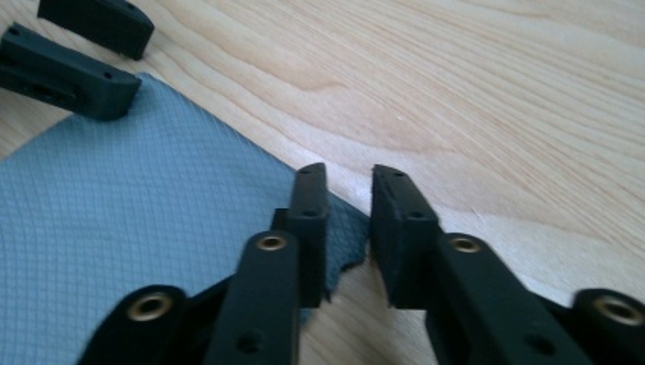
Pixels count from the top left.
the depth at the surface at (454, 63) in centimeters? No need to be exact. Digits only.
15
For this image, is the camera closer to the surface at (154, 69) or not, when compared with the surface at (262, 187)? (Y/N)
N
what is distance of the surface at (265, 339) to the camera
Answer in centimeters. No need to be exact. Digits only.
5
